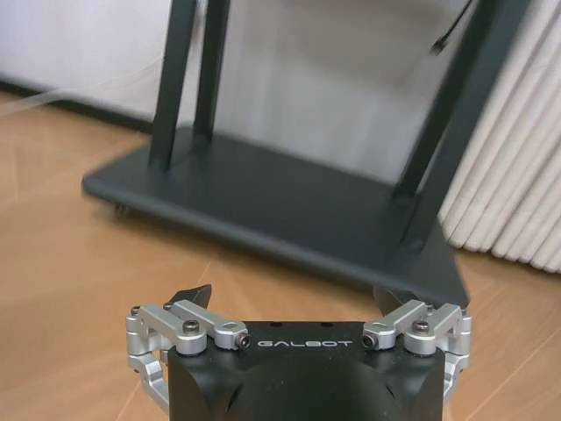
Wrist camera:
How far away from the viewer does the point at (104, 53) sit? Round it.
Around 95 centimeters.
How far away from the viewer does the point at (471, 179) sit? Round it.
Around 76 centimeters.
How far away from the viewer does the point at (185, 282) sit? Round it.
Around 56 centimeters.
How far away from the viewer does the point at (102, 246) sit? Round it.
Around 60 centimeters.
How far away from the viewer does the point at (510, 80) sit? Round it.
Around 67 centimeters.
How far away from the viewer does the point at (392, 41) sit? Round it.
Around 80 centimeters.
